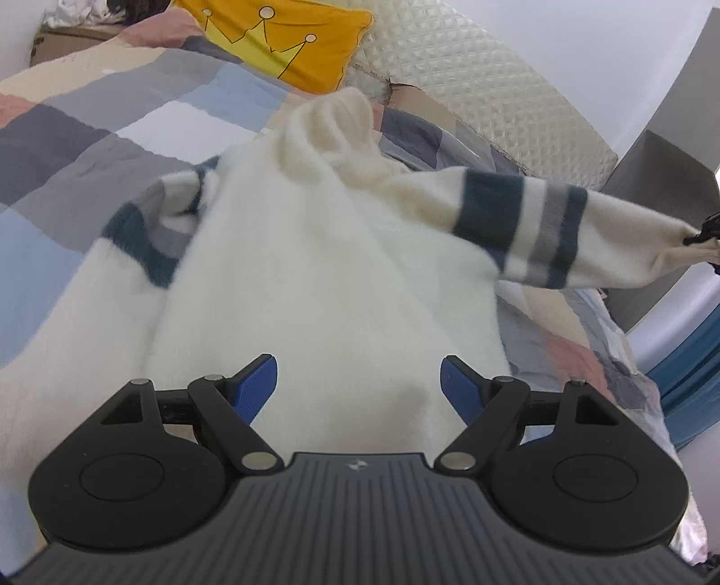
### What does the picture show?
A robot gripper faces a rumpled, soft white blanket with dark stripes on a bed, with one end of the blanket pulled up to the right.

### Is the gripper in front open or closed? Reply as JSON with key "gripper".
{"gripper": "open"}

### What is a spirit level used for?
Checking if a surface is level

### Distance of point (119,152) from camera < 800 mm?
yes

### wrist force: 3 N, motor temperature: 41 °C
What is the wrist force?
3 N

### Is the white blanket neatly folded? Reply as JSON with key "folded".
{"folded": false}

